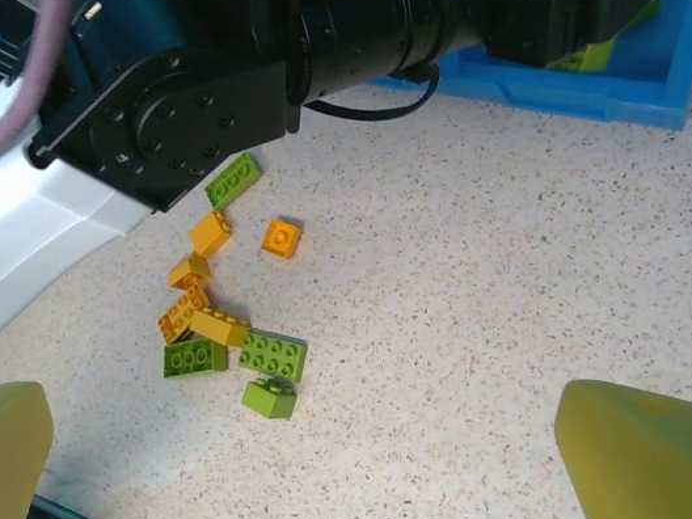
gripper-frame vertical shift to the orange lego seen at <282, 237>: 15.7 cm down
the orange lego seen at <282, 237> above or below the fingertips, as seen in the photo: above
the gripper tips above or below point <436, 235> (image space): below
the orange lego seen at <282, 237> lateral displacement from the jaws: 1.4 cm left
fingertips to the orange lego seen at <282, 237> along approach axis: 35.1 cm
